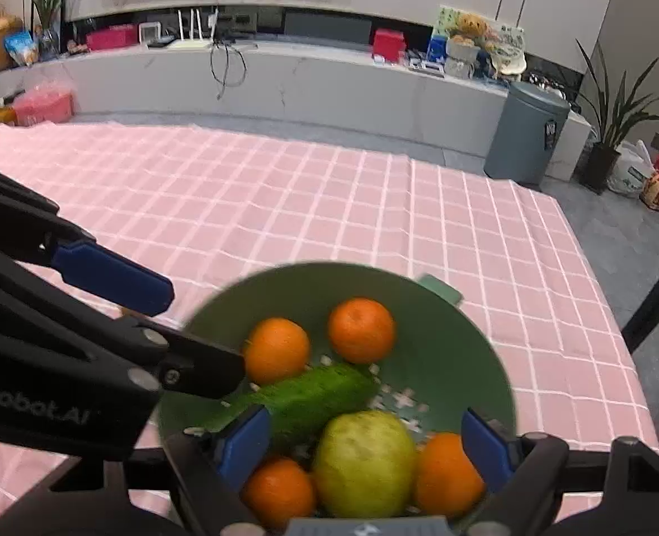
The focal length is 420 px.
How far is pixel (541,35) from where the picture was taken?
I'd estimate 60.3 inches.
From this vantage point, how far off is the yellow-green pear-like fruit @ (364,462)?
About 7.6 inches.
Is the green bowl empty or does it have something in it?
The bowl has fruit and a green vegetable in it.
please estimate depth for pixel (419,121)
Close to 65.8 inches.
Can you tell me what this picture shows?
Black robot grippers with blue pads reach around a green bowl of produce on a table with a pink checked cloth, with a cluttered counter, a bin and a potted plant behind.
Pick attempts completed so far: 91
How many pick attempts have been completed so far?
91 pick attempts
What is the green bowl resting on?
A pink checked tablecloth
